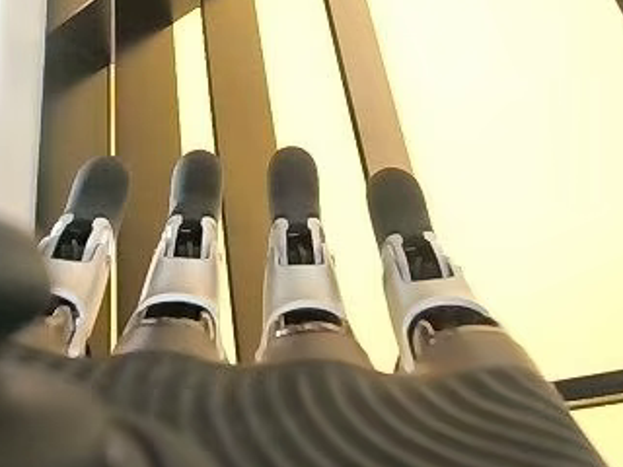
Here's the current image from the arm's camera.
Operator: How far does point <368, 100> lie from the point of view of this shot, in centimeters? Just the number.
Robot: 56.0
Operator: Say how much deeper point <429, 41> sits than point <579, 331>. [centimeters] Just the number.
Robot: 11.5
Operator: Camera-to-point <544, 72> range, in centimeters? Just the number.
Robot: 48.3
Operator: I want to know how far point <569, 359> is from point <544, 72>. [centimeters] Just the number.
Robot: 22.0
